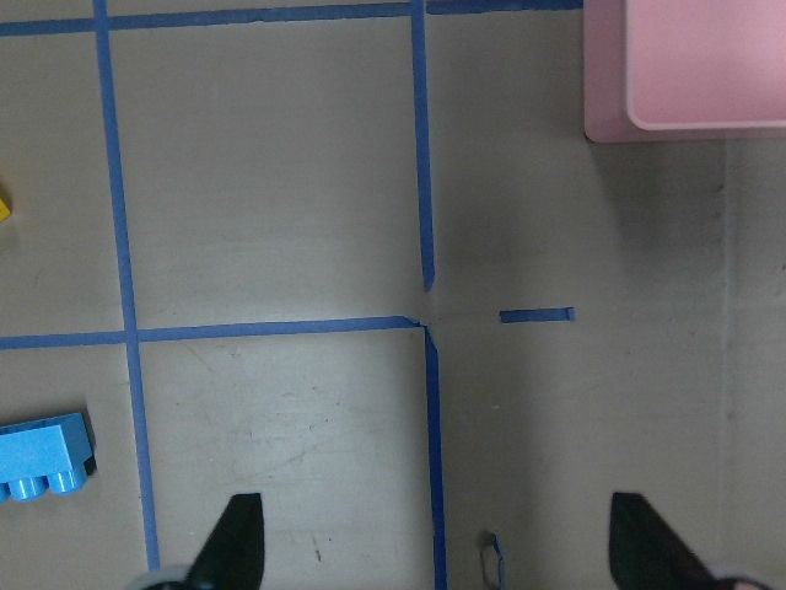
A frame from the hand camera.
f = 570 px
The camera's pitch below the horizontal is 84°.
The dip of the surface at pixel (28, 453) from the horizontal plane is 1°.
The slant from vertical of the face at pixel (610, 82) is 4°.
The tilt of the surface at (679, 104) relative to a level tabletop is 1°.
